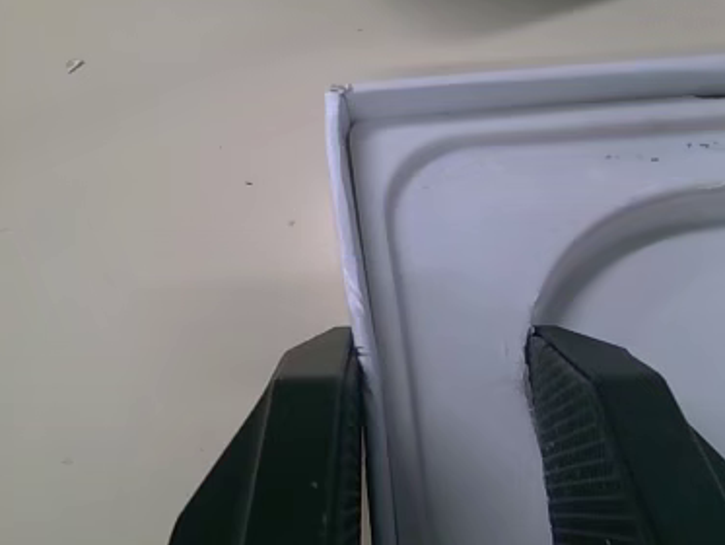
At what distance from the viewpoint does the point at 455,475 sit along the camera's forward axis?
94 mm

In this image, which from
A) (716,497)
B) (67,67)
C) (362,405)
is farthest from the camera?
(67,67)

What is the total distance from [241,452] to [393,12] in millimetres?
96

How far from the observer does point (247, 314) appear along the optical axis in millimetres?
120

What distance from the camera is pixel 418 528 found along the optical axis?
0.301 ft

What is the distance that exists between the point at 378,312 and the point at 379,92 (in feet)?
0.101

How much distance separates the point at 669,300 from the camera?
0.109 meters

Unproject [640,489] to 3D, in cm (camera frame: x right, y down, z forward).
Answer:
(2.4, 1.8, 6.4)

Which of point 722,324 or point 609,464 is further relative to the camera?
point 722,324

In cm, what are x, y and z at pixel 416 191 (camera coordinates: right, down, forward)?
(0.7, -1.1, 10.5)

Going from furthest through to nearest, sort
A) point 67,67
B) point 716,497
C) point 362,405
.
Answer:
point 67,67 → point 362,405 → point 716,497

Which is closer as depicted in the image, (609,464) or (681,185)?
(609,464)

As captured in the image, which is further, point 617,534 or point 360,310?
point 360,310

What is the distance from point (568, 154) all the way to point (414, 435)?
0.045 m

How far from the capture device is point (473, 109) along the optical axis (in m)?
0.109

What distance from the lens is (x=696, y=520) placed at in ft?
0.202

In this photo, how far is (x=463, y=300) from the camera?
3.98 inches

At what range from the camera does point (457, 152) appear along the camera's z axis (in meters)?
0.107

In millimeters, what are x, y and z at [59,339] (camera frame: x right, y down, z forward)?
(-47, 10, 119)

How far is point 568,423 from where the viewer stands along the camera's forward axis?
80mm

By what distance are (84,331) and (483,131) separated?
0.221 feet

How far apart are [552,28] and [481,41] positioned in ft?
0.044
